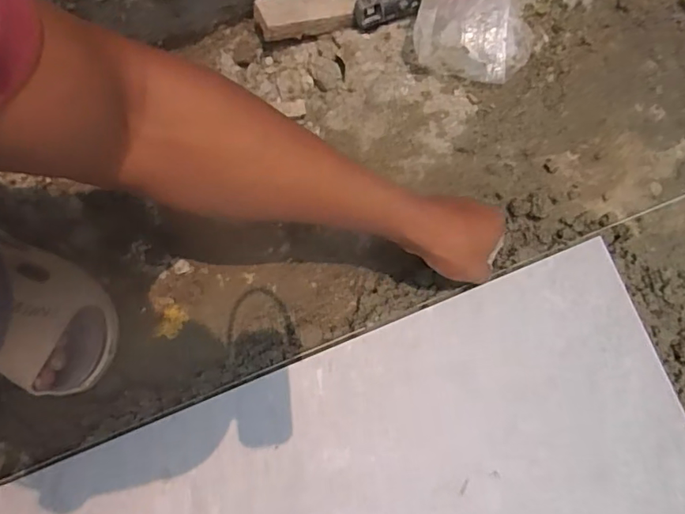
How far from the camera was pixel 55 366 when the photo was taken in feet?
1.65

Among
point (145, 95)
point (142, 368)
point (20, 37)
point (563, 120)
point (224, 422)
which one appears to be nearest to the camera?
point (20, 37)

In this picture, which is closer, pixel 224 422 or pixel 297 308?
pixel 224 422

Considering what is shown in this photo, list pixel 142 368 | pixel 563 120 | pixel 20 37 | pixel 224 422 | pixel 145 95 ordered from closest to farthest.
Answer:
pixel 20 37 < pixel 145 95 < pixel 224 422 < pixel 142 368 < pixel 563 120

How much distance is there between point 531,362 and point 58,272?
45.5 centimetres

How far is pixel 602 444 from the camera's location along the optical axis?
1.562ft

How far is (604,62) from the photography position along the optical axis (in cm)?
59.4

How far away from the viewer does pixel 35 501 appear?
0.46m

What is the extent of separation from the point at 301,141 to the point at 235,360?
250 mm

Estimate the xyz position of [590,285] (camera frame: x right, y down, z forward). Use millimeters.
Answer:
(240, 28, 500)

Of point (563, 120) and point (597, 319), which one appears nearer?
point (597, 319)

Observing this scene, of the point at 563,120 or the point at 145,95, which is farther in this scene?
the point at 563,120

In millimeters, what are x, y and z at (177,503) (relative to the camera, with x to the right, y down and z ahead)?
(-146, 218, 460)

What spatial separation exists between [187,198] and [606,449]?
1.407 ft

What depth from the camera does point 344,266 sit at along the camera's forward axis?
0.55 meters

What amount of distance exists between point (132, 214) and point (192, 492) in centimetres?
28.2

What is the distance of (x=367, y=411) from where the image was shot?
18.75 inches

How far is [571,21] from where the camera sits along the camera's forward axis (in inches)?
23.51

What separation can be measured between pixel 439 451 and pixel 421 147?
12.10 inches

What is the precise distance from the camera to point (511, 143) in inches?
22.70

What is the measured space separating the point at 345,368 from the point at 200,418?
139 mm

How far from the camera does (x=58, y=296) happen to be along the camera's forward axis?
492 mm

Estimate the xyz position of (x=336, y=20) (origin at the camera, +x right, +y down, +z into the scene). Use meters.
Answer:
(-0.006, -0.251, 0.564)
